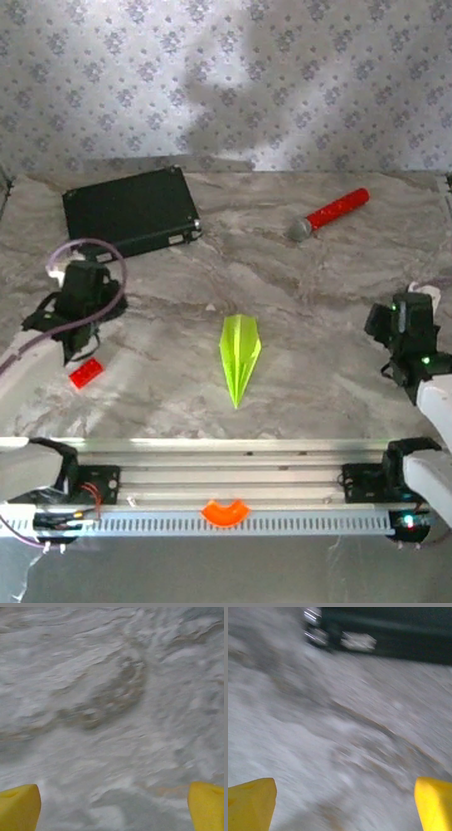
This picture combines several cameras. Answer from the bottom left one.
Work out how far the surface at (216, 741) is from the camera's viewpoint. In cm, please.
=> Around 19.5cm
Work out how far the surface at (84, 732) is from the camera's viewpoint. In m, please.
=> Around 0.213m
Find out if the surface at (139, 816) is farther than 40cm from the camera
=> No
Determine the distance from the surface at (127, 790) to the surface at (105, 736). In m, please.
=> Around 0.057m
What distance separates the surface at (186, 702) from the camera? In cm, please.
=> Around 21.5cm
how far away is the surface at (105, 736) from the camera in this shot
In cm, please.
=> Around 20.9cm
